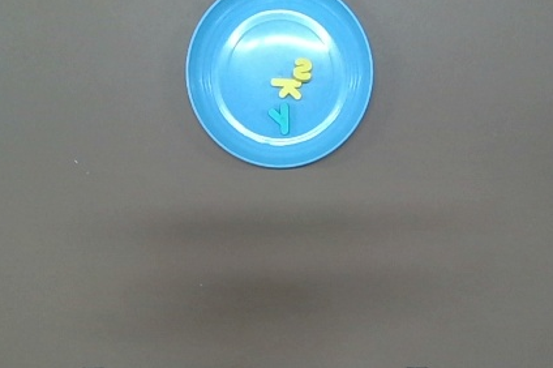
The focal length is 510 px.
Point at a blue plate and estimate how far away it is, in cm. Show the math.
Location: (278, 55)
Opposite edges: (187, 72), (372, 72)
Apparent span = 372 - 187 = 185 px
Real span ≈ 19.6 cm
Distance = focal length · real span / apparent span = 510 · 19.6 / 185 = 54.0 cm
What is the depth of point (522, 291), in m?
0.600
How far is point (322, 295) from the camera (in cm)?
60.0
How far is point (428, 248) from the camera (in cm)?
59.1
